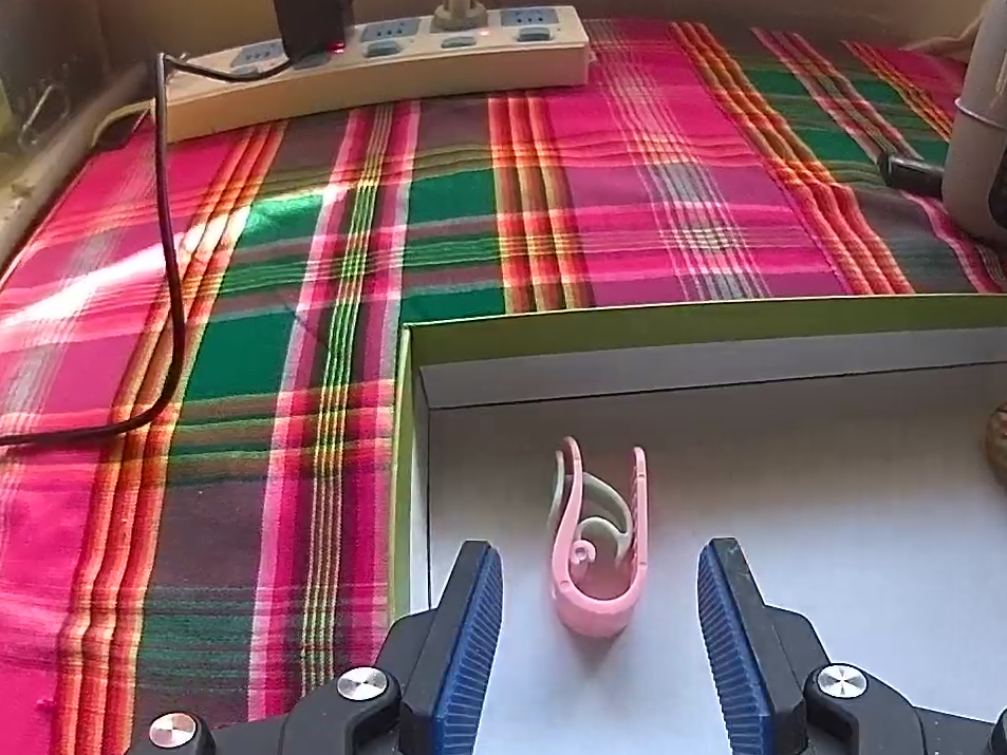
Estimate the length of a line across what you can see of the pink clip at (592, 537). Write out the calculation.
Physical size ≈ 2.1 cm
Opposite edges: (554, 536), (647, 539)
Size in pixels = √((647 - 554)² + (539 - 536)²) = 93 px
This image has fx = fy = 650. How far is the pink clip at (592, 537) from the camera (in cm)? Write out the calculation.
Distance from the camera = focal length × physical size / size in pixels = 650 × 2.1 / 93 = 14.7 cm
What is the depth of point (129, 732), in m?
0.119
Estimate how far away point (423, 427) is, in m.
0.170
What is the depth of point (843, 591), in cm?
15.6
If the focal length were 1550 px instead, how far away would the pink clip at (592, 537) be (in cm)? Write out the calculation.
Distance from the camera = focal length × physical size / size in pixels = 1550 × 2.1 / 93 = 35.0 cm
